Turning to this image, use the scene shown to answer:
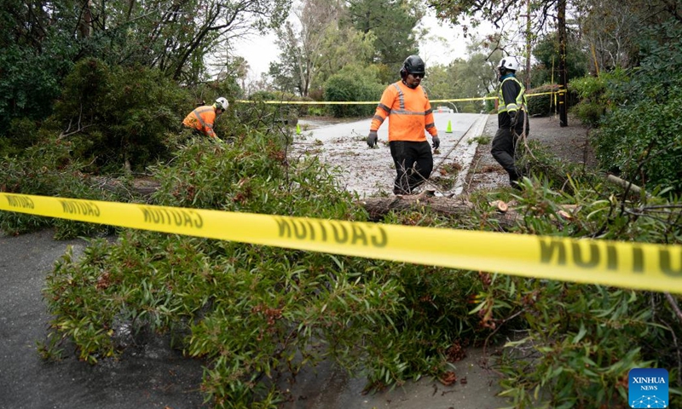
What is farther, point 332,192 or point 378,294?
point 332,192

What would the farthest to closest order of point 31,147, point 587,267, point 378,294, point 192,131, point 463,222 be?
point 192,131, point 31,147, point 463,222, point 378,294, point 587,267

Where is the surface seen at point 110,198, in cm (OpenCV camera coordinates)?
(-256, -7, 611)

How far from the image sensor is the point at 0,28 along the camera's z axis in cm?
831

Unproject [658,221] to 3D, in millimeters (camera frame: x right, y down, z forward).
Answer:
(1500, 79, 2604)

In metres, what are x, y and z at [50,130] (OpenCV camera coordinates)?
(-4.23, -1.08, 8.04)

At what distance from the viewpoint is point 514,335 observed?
3297 millimetres

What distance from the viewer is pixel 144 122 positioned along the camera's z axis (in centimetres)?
835

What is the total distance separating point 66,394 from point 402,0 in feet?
173

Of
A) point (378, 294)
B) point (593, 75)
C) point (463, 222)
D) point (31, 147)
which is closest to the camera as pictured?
point (378, 294)

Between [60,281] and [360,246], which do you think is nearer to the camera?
[360,246]

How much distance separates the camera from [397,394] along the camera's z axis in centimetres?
317

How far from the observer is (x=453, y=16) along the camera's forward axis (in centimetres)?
1027

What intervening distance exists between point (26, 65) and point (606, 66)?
20.7 meters

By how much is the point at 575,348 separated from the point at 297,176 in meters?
2.54

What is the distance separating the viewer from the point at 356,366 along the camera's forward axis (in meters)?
3.19

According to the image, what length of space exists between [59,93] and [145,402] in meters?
6.92

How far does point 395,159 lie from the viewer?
6629 millimetres

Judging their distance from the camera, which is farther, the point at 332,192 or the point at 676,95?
the point at 676,95

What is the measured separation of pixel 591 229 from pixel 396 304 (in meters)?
1.14

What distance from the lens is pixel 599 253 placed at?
79.0 inches

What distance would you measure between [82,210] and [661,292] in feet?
11.1

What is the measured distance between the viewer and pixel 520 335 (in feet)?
10.9
